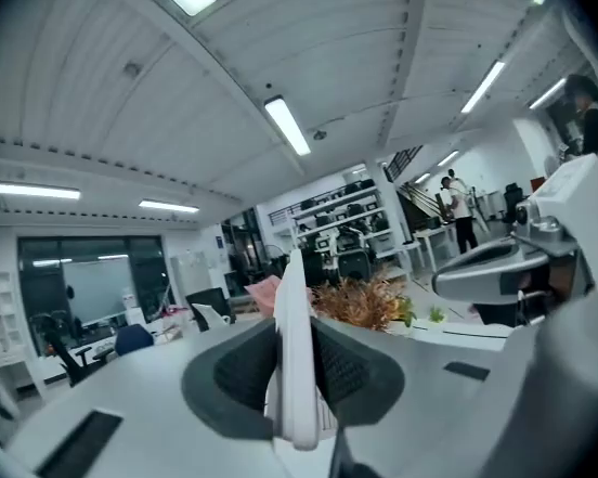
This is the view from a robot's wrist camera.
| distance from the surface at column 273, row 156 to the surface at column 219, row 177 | 1.10 m |
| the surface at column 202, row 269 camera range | 4.01 m |
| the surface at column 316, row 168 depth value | 3.72 m |
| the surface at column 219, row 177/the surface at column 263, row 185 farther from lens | the surface at column 263, row 185 |
